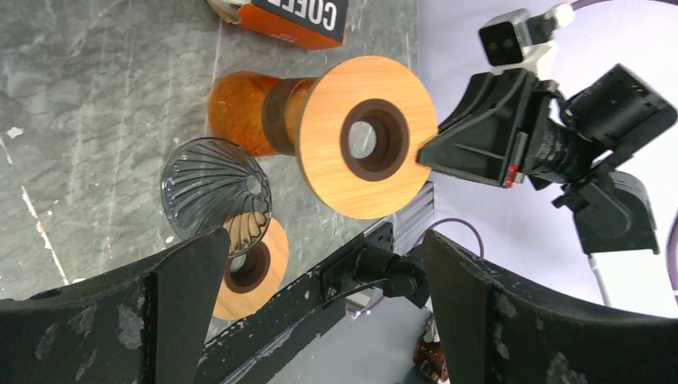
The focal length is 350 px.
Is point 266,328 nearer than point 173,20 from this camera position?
No

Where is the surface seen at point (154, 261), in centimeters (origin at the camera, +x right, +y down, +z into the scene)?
(-5.4, 2.0, 10.1)

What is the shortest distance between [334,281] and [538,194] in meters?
0.426

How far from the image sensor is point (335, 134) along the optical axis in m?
0.239

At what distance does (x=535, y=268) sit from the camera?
0.705 m

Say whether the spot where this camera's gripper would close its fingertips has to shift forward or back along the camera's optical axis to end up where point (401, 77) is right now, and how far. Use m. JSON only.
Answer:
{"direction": "forward", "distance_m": 0.108}

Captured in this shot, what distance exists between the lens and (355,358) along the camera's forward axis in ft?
2.131

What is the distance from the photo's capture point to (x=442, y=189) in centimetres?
78.3

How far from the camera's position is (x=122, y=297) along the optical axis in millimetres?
77

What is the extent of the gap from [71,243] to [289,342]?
12.23 inches

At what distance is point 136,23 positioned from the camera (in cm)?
27.8

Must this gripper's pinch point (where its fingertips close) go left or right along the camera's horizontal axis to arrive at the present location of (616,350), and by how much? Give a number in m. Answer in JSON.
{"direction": "right", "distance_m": 0.046}

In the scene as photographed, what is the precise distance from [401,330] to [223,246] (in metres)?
0.741

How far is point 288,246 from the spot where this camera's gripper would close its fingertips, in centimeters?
32.0

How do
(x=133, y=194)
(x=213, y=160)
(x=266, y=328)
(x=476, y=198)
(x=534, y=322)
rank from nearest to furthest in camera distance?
(x=534, y=322), (x=133, y=194), (x=213, y=160), (x=266, y=328), (x=476, y=198)

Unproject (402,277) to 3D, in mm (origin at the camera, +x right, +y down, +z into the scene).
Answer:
(92, 119, 494)

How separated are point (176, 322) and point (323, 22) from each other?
34.6cm

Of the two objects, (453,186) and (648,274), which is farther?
(453,186)

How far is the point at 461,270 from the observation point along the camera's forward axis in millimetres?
101

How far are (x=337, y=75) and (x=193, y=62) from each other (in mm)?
166

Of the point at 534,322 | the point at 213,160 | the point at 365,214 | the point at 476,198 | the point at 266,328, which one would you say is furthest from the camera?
the point at 476,198

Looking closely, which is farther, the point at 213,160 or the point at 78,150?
the point at 213,160

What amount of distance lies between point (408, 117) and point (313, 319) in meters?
0.368

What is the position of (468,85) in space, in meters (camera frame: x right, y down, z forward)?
(0.123, -0.103, 0.324)

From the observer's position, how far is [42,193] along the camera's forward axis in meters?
0.251

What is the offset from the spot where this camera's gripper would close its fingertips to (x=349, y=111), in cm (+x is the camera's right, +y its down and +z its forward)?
(1.4, -7.5, 9.3)

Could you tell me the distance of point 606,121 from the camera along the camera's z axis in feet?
1.009
